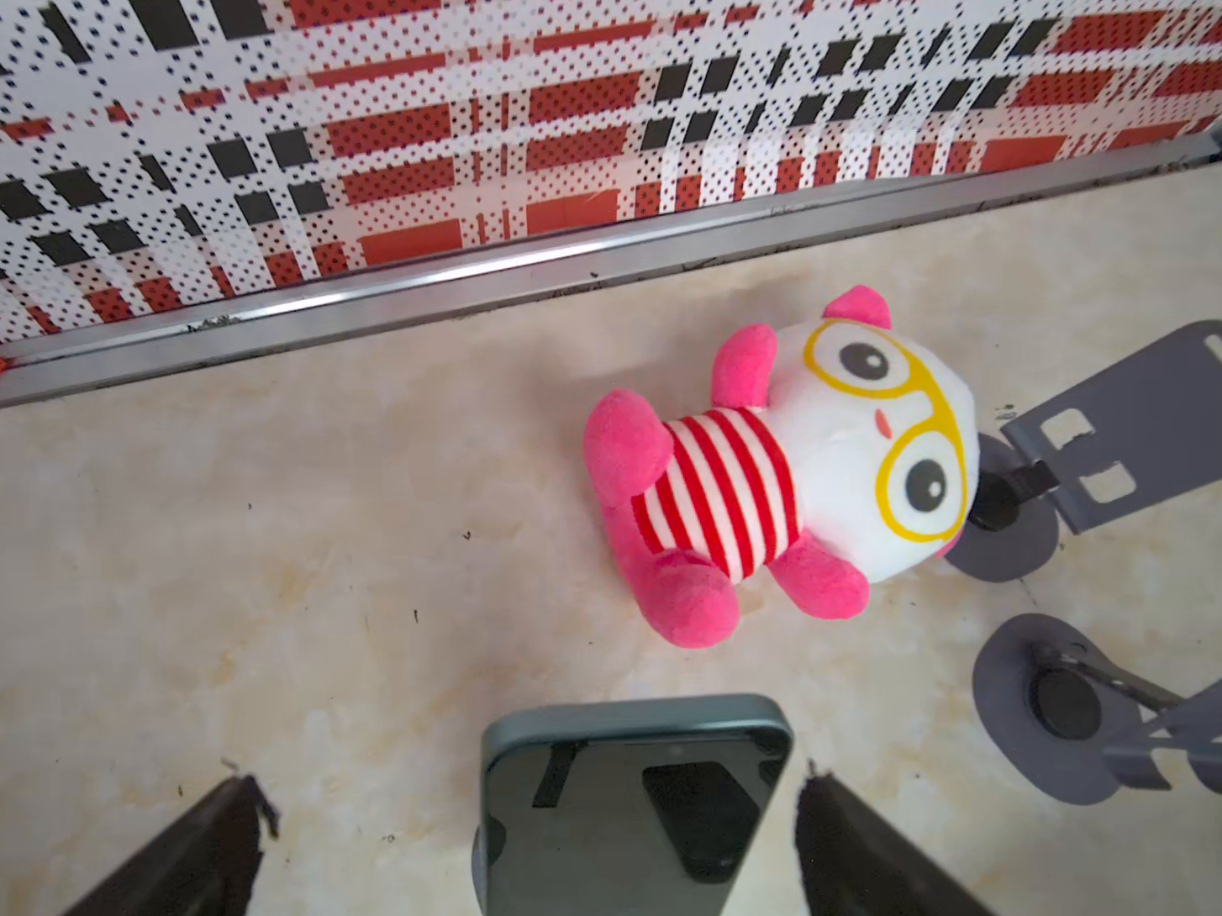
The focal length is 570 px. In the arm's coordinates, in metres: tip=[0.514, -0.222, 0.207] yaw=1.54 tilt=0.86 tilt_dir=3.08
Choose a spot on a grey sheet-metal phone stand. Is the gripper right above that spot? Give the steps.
Grey sheet-metal phone stand: pixel (1180, 419)
Where the gripper would land: (516, 800)
Error right in the image ≈ 0.284 m
Error up in the image ≈ 0.129 m
Image right, in the arm's axes = (cos(yaw), sin(yaw)) = (cos(1.54), sin(1.54)) = (0.031, 1.000)
Image up, in the arm's axes = (-sin(yaw), cos(yaw)) = (-1.000, 0.031)
Move = error right × image right + error up × image up = 0.284 × (0.031, 1.000) + 0.129 × (-1.000, 0.031) = (-0.120, 0.288) m
Goal = tip + move = (0.514, -0.222) + (-0.120, 0.288) = (0.394, 0.066) m
Length of the move = √((-0.120)² + 0.288²) = 0.312 m
Lined up (within 0.02 m)? 0.312 ≥ 0.02, so no
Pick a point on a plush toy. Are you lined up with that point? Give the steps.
Plush toy: pixel (815, 482)
Where the gripper would land: (516, 800)
Error right in the image ≈ 0.136 m
Error up in the image ≈ 0.111 m
Image right, in the arm's axes = (cos(yaw), sin(yaw)) = (cos(1.54), sin(1.54)) = (0.031, 1.000)
Image up, in the arm's axes = (-sin(yaw), cos(yaw)) = (-1.000, 0.031)
Move = error right × image right + error up × image up = 0.136 × (0.031, 1.000) + 0.111 × (-1.000, 0.031) = (-0.107, 0.139) m
Goal = tip + move = (0.514, -0.222) + (-0.107, 0.139) = (0.407, -0.083) m
Length of the move = √((-0.107)² + 0.139²) = 0.175 m
Lined up (within 0.02 m)? 0.175 ≥ 0.02, so no
